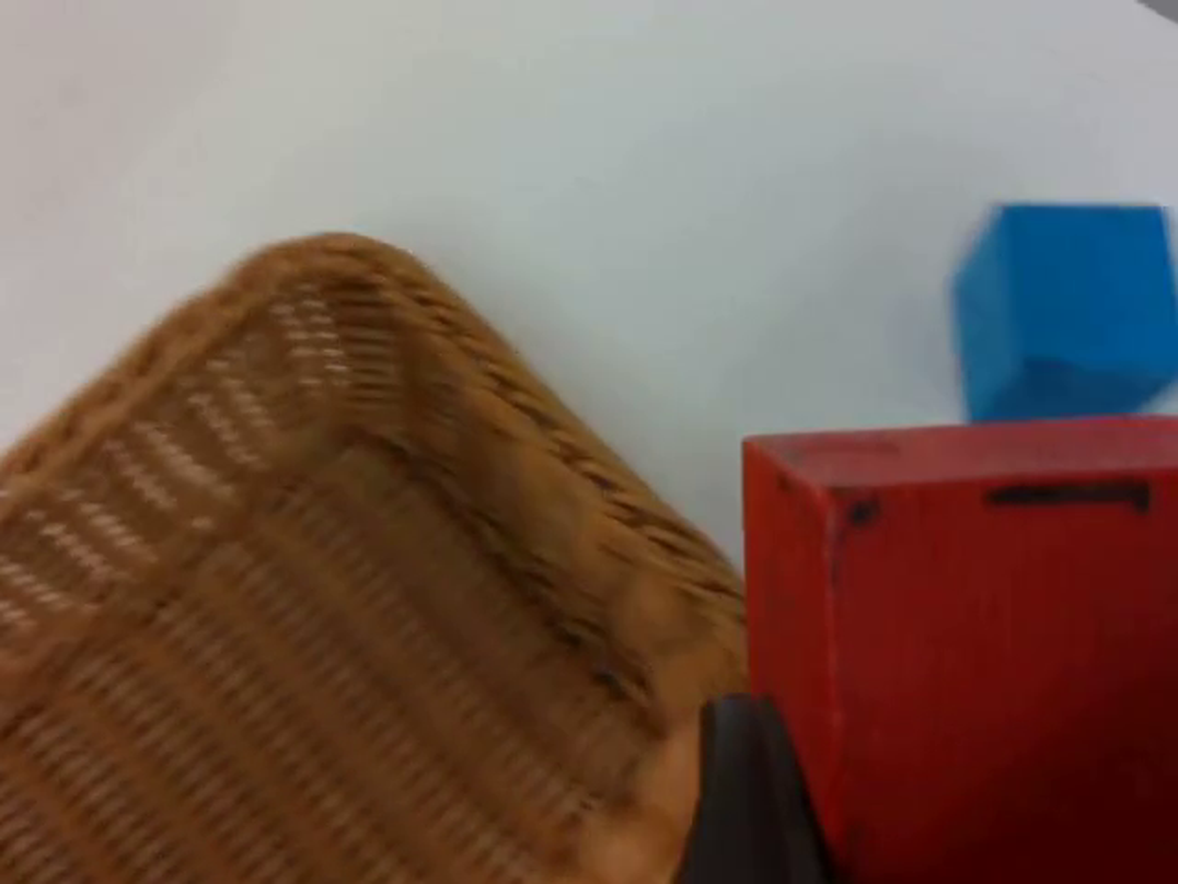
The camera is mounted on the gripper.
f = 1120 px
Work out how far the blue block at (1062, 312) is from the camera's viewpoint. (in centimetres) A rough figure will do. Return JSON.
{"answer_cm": 31}

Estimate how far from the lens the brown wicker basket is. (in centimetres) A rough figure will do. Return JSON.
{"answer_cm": 33}

